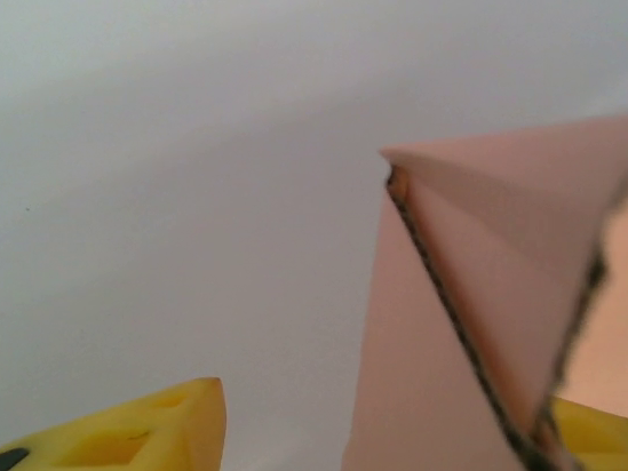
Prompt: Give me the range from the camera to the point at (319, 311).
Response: 206 millimetres.

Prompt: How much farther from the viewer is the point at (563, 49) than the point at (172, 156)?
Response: 89 millimetres.

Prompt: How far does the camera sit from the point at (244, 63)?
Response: 264 millimetres.

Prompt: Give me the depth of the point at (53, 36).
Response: 250 millimetres.

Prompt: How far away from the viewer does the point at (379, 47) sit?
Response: 288 millimetres.

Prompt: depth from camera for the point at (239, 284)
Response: 206 millimetres.

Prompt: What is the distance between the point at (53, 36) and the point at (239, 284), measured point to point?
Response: 180 millimetres.

